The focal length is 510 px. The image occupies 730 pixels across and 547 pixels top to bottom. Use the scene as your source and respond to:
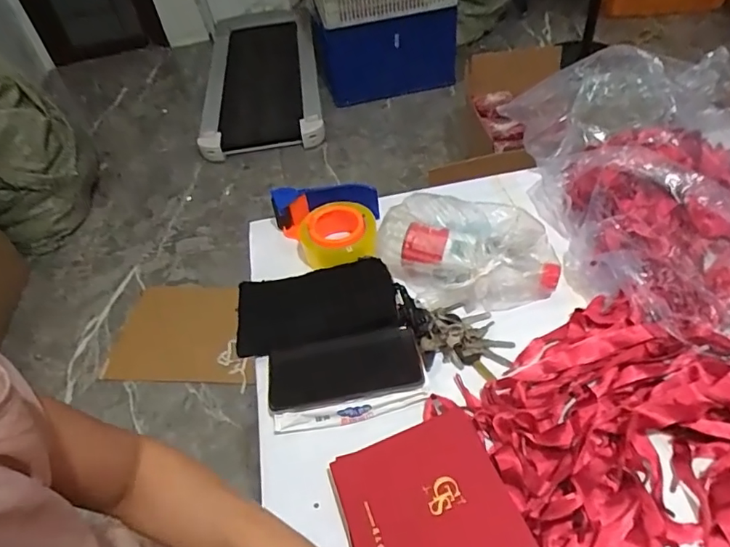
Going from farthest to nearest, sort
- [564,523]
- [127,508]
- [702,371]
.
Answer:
[702,371] > [564,523] > [127,508]

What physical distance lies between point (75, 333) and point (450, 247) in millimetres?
1565

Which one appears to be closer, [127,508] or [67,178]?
[127,508]

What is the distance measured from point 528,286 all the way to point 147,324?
150.3 centimetres

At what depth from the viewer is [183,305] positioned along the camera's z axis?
5.948 feet

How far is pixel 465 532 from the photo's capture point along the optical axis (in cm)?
42.8

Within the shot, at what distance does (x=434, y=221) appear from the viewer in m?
0.654

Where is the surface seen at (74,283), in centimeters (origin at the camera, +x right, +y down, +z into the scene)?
(-111.9, 3.8, 197.5)

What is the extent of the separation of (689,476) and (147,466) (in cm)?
47.4

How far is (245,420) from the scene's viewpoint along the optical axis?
144.6 cm

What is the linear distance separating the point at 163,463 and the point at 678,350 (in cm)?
50.2

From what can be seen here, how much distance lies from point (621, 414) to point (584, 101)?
0.390 metres

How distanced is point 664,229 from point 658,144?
10.7 cm

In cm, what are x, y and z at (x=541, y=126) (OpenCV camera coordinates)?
(26.9, -22.4, 78.0)

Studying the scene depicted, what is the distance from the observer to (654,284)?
55.8cm

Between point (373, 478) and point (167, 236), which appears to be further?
point (167, 236)

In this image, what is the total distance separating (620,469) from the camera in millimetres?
462

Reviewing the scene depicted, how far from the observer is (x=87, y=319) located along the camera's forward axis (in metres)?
1.726

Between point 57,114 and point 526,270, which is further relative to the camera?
point 57,114

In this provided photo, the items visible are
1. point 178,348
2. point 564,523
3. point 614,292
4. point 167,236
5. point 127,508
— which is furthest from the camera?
point 167,236

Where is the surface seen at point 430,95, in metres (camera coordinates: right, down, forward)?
(0.296, -0.809, 2.323)

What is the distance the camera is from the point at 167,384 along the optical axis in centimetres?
157.8

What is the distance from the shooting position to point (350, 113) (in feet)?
7.656
